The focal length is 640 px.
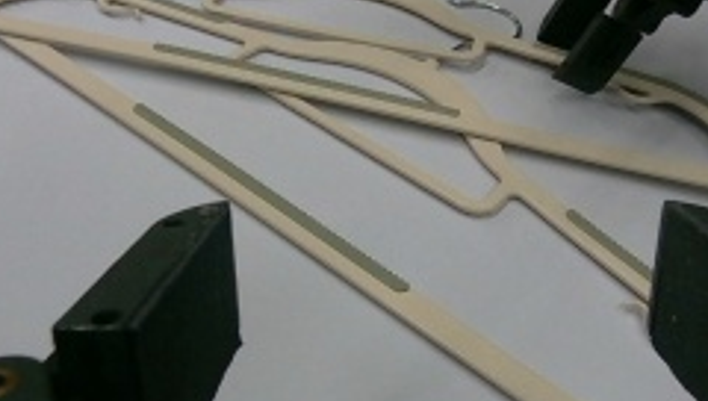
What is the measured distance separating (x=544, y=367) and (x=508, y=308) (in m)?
0.024

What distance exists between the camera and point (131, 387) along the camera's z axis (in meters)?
0.070

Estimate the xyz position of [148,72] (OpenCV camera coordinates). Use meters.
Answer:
(-0.097, -0.061, 0.311)

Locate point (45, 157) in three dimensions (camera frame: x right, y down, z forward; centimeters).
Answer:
(-12.3, -1.7, 26.5)

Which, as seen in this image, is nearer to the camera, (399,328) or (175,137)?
(399,328)

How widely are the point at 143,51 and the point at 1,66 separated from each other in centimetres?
6.4

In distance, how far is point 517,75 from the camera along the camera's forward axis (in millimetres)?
325

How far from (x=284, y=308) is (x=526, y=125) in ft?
0.489

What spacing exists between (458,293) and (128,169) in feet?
0.459

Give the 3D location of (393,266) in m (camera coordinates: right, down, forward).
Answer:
(0.015, 0.024, 0.233)

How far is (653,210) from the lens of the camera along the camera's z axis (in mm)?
261

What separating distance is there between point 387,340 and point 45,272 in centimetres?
11.9

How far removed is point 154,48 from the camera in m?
0.314

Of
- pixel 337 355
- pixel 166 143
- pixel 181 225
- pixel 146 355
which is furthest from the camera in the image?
pixel 166 143

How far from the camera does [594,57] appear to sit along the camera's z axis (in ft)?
0.956

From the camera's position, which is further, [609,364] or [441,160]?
[441,160]

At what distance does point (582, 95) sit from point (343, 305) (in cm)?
17.6

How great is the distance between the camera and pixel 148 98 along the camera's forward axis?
11.63 inches

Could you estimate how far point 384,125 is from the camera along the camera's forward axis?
29.2cm

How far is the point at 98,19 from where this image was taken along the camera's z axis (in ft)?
1.121

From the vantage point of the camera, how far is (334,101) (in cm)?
29.7

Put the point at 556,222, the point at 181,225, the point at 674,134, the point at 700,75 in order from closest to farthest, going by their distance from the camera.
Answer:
the point at 181,225 → the point at 556,222 → the point at 674,134 → the point at 700,75
